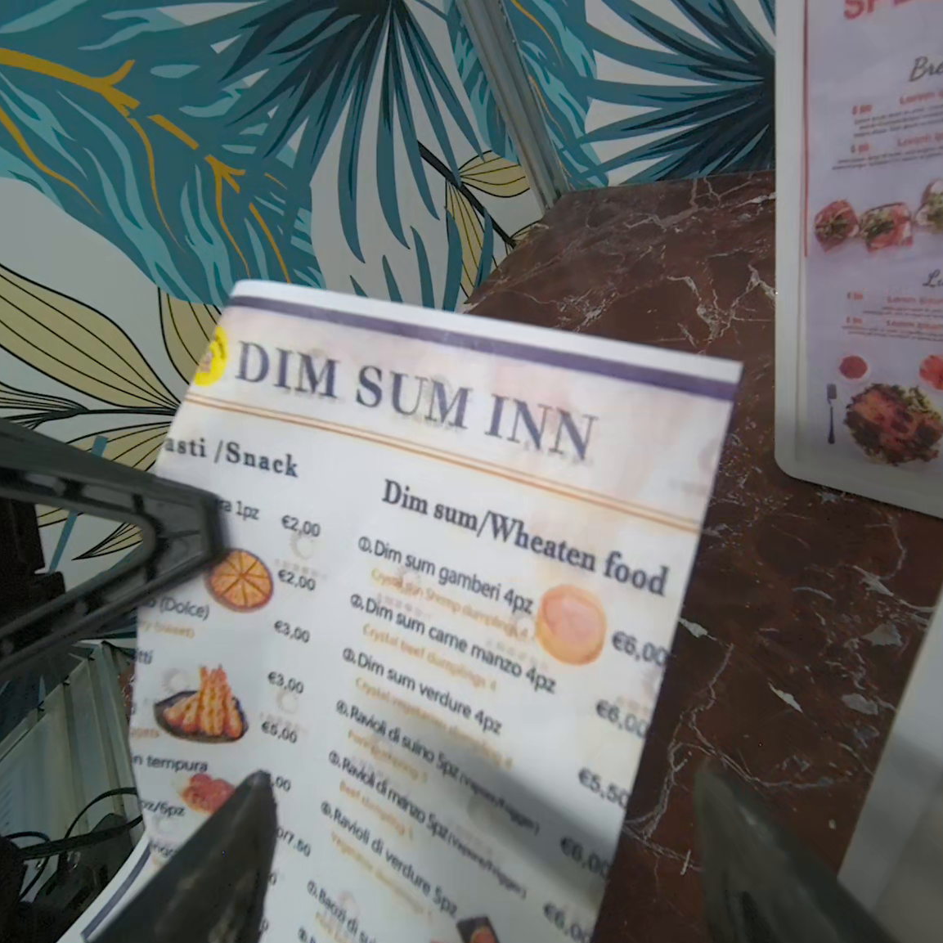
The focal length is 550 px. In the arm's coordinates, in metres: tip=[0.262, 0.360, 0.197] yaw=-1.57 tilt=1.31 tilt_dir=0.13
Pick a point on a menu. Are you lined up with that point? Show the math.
Menu: at (460, 475)
Where the gripper would land, going straight down: (549, 849)
Offset right in the image ≈ 0.005 m (as if seen from straight overhead; perspective puts the point's pixel left of the landing spot)
Offset up in the image ≈ 0.052 m
Image right, in the arm's axes = (cos(yaw), sin(yaw)) = (cos(-1.57), sin(-1.57)) = (0.001, -1.000)
Image up, in the arm's axes = (-sin(yaw), cos(yaw)) = (1.000, 0.001)
Move = offset right × image right + offset up × image up = 0.005 × (0.001, -1.000) + 0.052 × (1.000, 0.001) = (0.052, -0.005) m
Target = tip + move = (0.262, 0.360) + (0.052, -0.005) = (0.314, 0.355) m
Distance to move = √(0.052² + (-0.005)²) = 0.052 m
Lined up (within 0.02 m)? 0.052 ≥ 0.02, so no
